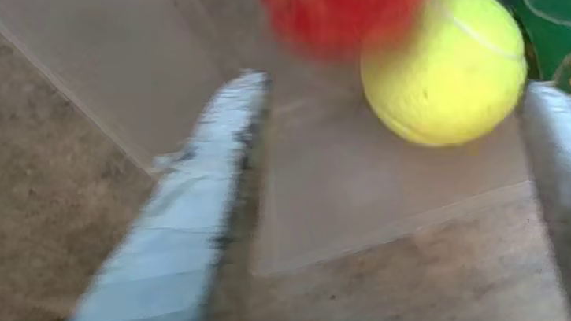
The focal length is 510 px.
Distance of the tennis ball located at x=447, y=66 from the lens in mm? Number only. 174
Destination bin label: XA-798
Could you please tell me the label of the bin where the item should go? The item should go in the bin labelled XA-798.
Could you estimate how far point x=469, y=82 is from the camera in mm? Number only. 176
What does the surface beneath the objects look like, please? It is a brownish surface, part of which looks covered by a smooth, paler sheet or panel.
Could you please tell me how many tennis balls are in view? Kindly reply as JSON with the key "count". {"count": 1}
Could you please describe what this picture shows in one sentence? A blurry close-up from a gripper's camera shows a yellow tennis ball beside a red object, with the gripper's fingers at the left and right and a green object in the top right corner.
